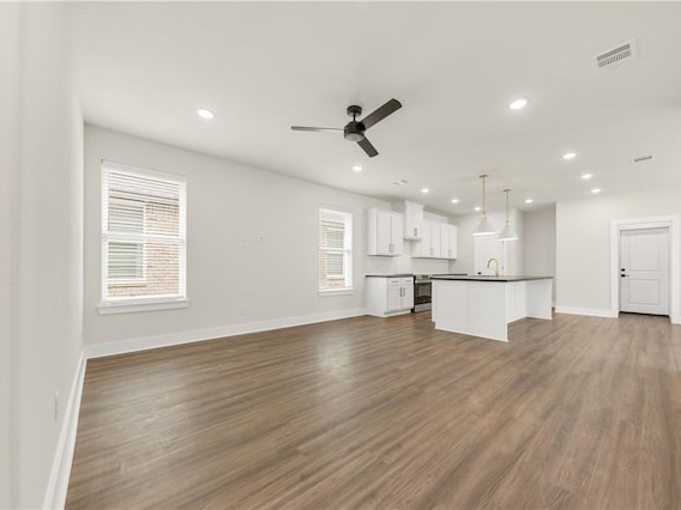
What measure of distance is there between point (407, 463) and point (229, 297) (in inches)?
148

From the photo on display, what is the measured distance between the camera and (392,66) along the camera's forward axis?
95.7 inches

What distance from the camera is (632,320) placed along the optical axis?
5.88 metres

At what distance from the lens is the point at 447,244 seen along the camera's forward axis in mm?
8684

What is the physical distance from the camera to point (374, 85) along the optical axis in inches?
106

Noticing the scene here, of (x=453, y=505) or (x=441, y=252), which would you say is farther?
(x=441, y=252)

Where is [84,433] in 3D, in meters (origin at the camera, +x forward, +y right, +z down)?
(2.03, -1.69, 1.19)

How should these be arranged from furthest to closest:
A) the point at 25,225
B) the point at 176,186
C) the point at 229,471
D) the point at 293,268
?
the point at 293,268 > the point at 176,186 > the point at 229,471 > the point at 25,225

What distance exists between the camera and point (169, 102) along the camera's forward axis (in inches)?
121

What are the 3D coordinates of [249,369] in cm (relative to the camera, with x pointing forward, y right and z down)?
(320, -95, 122)

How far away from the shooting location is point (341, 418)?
7.06ft

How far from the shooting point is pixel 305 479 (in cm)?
156

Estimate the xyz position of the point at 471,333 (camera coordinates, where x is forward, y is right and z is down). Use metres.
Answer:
(4.64, 2.11, 1.25)

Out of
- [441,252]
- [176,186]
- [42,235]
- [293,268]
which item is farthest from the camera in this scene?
[441,252]

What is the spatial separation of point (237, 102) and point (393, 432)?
3.23 m

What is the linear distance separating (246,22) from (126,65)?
1.21 meters

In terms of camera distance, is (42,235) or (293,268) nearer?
(42,235)

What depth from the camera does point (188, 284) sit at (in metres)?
4.34

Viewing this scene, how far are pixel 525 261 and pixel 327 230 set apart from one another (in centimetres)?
643

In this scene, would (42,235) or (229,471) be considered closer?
(42,235)

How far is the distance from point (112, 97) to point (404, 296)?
5.88 metres

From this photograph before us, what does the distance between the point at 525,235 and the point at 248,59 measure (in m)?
9.07

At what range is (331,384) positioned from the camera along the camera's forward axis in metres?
2.75
